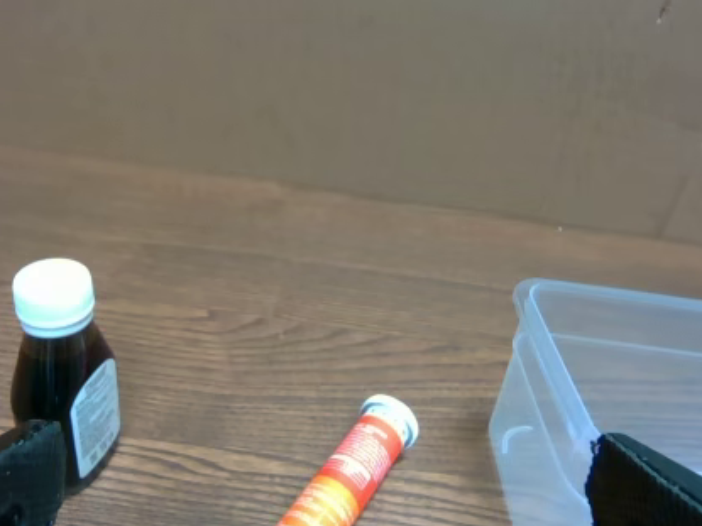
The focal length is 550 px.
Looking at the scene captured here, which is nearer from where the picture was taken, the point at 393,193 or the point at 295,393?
the point at 295,393

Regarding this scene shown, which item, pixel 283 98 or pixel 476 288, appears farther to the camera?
pixel 283 98

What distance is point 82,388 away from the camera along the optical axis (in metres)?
0.23

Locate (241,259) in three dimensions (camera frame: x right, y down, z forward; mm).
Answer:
(-93, -3, 461)

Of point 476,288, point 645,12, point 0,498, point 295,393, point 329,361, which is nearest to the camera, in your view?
point 0,498

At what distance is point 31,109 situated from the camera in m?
0.57

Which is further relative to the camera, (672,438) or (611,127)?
(611,127)

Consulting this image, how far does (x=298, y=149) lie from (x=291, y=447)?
37.0 cm

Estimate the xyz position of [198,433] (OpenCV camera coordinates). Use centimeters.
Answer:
(-8.4, 9.4, 29.8)

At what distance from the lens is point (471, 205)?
2.053 feet

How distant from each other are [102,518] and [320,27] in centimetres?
45.7

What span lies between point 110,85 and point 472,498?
1.696 ft

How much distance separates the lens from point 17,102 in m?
0.57

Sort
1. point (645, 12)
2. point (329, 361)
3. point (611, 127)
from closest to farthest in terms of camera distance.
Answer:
point (329, 361), point (645, 12), point (611, 127)

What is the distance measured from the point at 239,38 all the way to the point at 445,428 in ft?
1.36

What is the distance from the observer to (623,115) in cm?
57.4

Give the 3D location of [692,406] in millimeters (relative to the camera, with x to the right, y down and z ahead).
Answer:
(204, 86, 336)

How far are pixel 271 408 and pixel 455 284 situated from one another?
22.0 centimetres

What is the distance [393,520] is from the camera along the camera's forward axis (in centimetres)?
27.3

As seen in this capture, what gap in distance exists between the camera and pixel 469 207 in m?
0.63

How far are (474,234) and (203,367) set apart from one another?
0.33 metres

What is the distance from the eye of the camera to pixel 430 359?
15.33 inches

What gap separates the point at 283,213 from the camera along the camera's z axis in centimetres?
55.1
